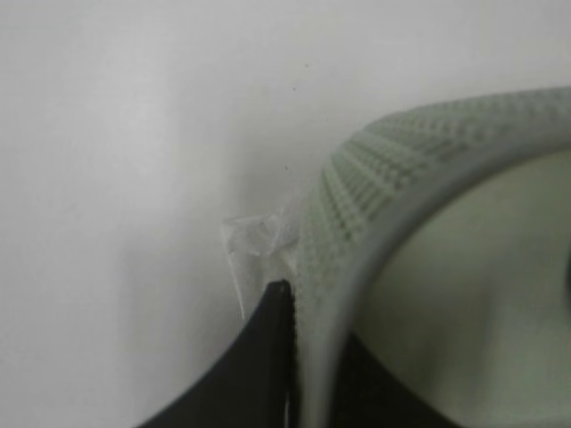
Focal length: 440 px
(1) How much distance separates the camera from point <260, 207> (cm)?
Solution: 19.8
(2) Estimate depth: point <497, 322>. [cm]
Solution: 16.0
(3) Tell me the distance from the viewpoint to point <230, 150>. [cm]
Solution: 19.3
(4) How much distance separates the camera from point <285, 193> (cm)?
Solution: 19.8
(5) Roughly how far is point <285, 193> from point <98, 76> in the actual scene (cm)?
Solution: 9.2
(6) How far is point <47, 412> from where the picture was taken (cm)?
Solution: 20.0
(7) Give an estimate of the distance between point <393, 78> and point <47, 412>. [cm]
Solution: 21.8
